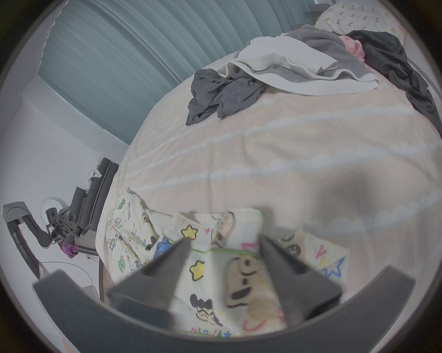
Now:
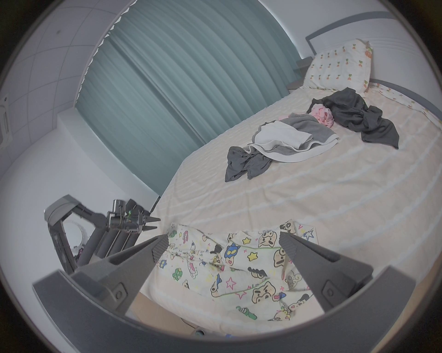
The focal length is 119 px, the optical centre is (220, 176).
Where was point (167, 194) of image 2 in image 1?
[130, 147]
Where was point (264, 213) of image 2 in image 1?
[239, 190]
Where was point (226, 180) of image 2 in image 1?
[188, 122]
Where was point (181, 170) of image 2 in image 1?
[149, 117]
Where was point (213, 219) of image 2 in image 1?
[160, 186]
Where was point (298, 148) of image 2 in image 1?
[315, 73]
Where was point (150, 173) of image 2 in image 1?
[121, 125]
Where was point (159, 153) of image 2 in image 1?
[128, 100]
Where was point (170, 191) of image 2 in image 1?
[133, 143]
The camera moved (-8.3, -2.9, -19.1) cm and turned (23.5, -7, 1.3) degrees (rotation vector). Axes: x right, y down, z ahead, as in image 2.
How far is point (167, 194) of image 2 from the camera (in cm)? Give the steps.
In image 1: (130, 147)
Lens distortion: too large to triangulate
Estimated depth ≈ 101.1 cm
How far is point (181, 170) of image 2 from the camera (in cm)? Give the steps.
In image 1: (149, 117)
Lens distortion: too large to triangulate
Estimated depth ≈ 127.7 cm
